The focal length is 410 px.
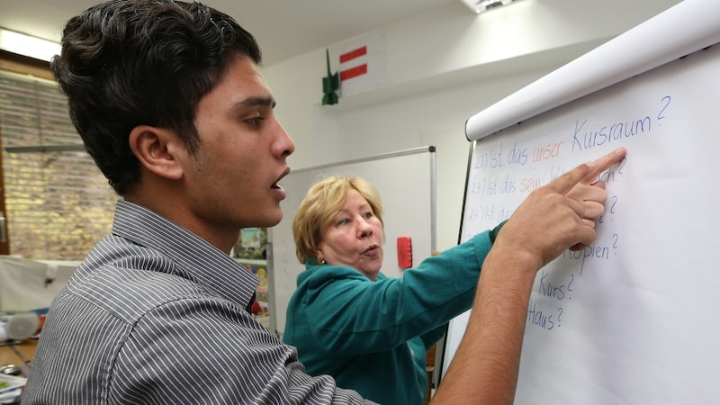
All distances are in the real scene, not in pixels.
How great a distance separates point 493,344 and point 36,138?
3.31m

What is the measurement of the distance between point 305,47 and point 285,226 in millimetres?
1464

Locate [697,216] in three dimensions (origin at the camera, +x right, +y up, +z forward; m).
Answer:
(0.43, -0.02, 0.51)

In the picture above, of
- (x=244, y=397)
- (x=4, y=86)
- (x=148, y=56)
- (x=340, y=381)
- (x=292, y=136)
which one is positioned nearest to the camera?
(x=244, y=397)

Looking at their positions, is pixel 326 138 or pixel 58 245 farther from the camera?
pixel 326 138

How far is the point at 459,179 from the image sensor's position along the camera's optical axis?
2926 mm

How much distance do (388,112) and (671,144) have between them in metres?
2.87

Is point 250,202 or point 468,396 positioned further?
point 250,202

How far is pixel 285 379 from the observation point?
49cm

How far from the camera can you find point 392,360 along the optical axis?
1.05 meters

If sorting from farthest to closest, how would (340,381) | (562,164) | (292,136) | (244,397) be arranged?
(292,136)
(340,381)
(562,164)
(244,397)

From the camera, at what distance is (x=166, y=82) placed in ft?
2.04

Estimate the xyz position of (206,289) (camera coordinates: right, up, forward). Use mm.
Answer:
(-230, -130, 610)

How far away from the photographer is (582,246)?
26.6 inches

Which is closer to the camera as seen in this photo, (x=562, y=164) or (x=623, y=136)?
(x=623, y=136)

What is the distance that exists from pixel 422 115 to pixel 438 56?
0.53 metres

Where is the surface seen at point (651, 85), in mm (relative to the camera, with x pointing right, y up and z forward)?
(421, 169, 588)

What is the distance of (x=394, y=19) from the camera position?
9.45 ft

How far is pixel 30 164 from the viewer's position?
2686 mm

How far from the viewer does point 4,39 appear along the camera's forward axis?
273 centimetres

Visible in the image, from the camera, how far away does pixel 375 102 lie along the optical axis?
11.1ft

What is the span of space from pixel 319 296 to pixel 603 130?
0.71 meters

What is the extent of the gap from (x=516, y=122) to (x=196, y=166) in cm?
68
